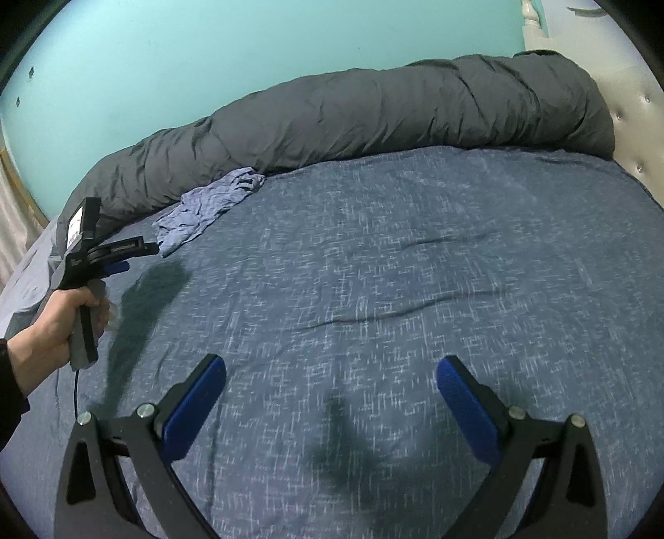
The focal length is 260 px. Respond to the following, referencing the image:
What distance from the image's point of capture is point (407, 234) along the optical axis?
0.945 ft

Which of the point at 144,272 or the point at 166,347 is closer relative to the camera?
the point at 166,347

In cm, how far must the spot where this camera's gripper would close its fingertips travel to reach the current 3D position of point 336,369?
8.2

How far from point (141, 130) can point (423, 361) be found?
1117 mm

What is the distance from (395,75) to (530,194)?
363 millimetres

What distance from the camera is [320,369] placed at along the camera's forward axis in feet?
0.676

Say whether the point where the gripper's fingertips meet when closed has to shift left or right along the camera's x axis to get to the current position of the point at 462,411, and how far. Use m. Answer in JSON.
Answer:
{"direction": "right", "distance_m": 0.051}

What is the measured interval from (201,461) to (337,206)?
353 mm

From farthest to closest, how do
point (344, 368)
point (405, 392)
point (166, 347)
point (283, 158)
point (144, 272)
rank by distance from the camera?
point (283, 158) → point (144, 272) → point (166, 347) → point (344, 368) → point (405, 392)

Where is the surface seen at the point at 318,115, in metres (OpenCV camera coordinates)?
(-0.027, -0.328, 0.416)

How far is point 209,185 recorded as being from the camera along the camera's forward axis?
0.489 m

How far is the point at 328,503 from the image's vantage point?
0.131m

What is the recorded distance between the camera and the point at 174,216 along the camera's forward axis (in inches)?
18.39

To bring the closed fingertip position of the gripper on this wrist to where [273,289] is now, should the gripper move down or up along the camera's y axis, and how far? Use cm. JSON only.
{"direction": "up", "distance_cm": 3.1}

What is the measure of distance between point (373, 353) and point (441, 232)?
0.548 feet

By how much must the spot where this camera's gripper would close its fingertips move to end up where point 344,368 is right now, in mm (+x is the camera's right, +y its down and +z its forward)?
(9, 33, 73)

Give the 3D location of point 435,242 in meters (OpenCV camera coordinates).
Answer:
(0.118, -0.048, 0.271)

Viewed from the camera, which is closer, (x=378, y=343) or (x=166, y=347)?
(x=378, y=343)

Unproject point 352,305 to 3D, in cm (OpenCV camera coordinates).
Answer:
(2.0, 2.0, 24.1)

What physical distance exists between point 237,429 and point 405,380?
14.6cm

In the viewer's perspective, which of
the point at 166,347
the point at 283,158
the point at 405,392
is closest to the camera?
the point at 405,392

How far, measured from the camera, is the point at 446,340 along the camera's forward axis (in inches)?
7.74

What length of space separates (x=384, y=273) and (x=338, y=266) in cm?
5.2

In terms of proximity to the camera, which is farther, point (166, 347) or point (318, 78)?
point (318, 78)

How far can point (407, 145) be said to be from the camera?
16.54 inches

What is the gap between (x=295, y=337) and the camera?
0.233 metres

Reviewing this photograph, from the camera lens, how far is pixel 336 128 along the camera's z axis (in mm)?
418
